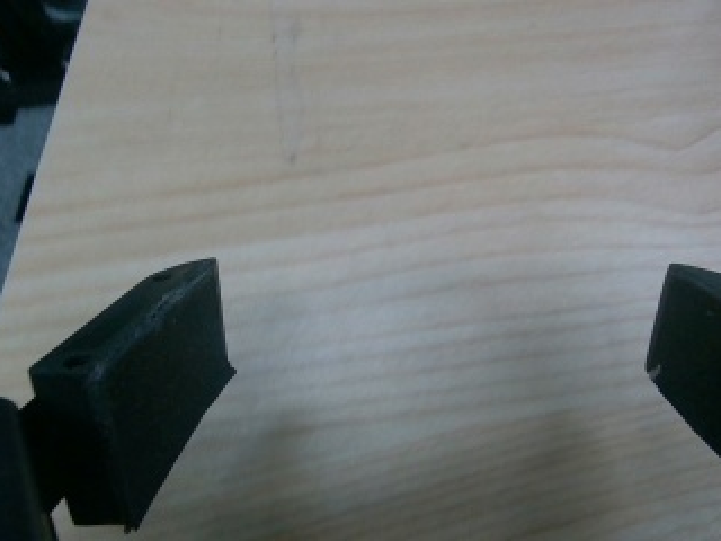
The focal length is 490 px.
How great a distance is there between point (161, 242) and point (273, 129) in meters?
0.053

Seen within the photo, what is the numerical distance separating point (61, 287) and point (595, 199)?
6.26 inches

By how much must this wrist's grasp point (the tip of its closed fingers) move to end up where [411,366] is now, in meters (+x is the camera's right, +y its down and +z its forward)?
(-0.004, 0.017, 0.012)

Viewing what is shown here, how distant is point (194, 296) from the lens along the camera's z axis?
0.083m

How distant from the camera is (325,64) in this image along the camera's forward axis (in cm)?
18.3

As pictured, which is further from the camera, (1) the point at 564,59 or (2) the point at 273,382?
(1) the point at 564,59

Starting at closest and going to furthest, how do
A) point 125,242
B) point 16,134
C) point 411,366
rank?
point 411,366 → point 125,242 → point 16,134

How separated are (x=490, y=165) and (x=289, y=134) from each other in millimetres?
68

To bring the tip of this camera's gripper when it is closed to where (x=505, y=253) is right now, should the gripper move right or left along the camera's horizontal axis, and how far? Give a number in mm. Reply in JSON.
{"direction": "right", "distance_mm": 25}

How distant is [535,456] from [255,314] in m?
0.080

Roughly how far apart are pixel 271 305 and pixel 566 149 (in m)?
0.105

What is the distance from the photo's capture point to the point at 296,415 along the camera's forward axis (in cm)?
12.1

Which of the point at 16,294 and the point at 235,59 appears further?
the point at 235,59

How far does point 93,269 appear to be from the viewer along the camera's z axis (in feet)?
0.480

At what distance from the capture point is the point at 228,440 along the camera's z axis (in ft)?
0.392

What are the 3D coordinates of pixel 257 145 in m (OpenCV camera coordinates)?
(-0.034, -0.042, 0.166)

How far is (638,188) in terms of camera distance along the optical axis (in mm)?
145

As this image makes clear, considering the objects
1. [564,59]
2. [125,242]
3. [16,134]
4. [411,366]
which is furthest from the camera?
[16,134]

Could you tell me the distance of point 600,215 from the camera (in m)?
0.143

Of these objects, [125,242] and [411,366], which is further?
[125,242]

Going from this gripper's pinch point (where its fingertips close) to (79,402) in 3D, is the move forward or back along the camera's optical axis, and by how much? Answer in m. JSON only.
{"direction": "back", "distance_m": 0.051}

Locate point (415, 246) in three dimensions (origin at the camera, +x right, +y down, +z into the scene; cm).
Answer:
(1.6, -0.7, 14.3)

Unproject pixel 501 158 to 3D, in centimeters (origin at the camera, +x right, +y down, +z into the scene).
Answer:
(4.6, -3.6, 15.5)

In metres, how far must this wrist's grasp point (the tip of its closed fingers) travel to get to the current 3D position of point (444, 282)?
0.025

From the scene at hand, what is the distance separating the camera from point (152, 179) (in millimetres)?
161

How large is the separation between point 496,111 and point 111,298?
0.134 meters

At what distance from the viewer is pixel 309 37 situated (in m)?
0.192
